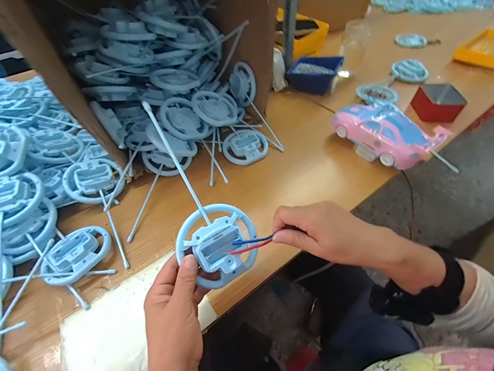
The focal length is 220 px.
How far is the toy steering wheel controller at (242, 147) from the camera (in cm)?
51.9
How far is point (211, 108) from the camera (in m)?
0.495
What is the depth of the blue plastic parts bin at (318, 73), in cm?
65.4
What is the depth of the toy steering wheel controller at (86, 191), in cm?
42.9
